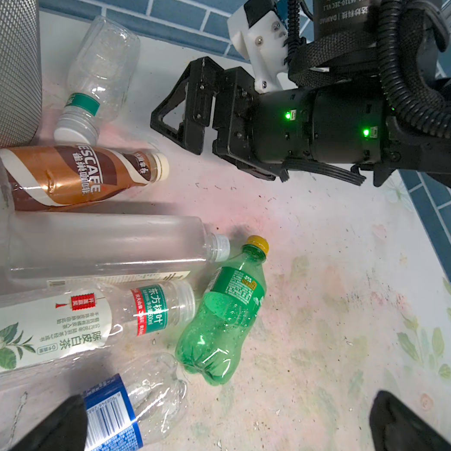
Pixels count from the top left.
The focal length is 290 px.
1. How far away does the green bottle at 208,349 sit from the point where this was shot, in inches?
Its depth is about 10.7 in.
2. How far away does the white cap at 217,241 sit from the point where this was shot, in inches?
Its depth is about 12.8 in.
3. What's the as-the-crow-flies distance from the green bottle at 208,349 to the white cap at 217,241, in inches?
4.2 in
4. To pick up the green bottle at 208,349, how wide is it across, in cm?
It's about 5.7 cm across.
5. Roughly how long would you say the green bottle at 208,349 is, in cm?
That's around 15.8 cm.
